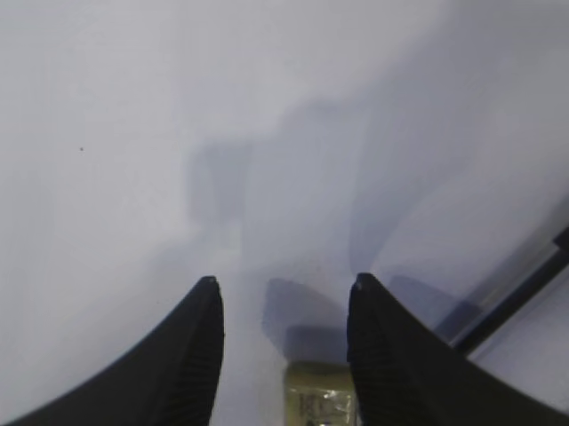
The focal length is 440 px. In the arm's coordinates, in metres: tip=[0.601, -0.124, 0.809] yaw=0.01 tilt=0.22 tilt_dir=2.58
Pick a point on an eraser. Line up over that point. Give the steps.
Eraser: at (321, 399)
Spot straight below the gripper: (291, 259)
Gap right in the picture ≈ 0.012 m
Gap up in the picture ≈ -0.038 m
Picture right, in the arm's axes = (cos(yaw), sin(yaw)) = (cos(0.01), sin(0.01)) = (1.000, 0.010)
Picture up, in the arm's axes = (-sin(yaw), cos(yaw)) = (-0.010, 1.000)
Move = gap right × picture right + gap up × picture up = 0.012 × (1.000, 0.010) + (-0.038) × (-0.010, 1.000) = (0.012, -0.038) m
Goal = tip + move = (0.601, -0.124) + (0.012, -0.038) = (0.613, -0.162) m
Length of the move = √(0.012² + (-0.038)²) = 0.040 m
Lined up before moving (within 0.02 m)? 0.040 ≥ 0.02, so no
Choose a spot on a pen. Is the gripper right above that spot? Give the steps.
Pen: at (524, 288)
Spot straight below the gripper: (291, 259)
Gap right in the picture ≈ 0.068 m
Gap up in the picture ≈ -0.003 m
Picture right, in the arm's axes = (cos(yaw), sin(yaw)) = (cos(0.01), sin(0.01)) = (1.000, 0.010)
Picture up, in the arm's axes = (-sin(yaw), cos(yaw)) = (-0.010, 1.000)
Move = gap right × picture right + gap up × picture up = 0.068 × (1.000, 0.010) + (-0.003) × (-0.010, 1.000) = (0.068, -0.002) m
Goal = tip + move = (0.601, -0.124) + (0.068, -0.002) = (0.669, -0.126) m
Length of the move = √(0.068² + (-0.002)²) = 0.068 m
Lined up (within 0.02 m)? 0.068 ≥ 0.02, so no
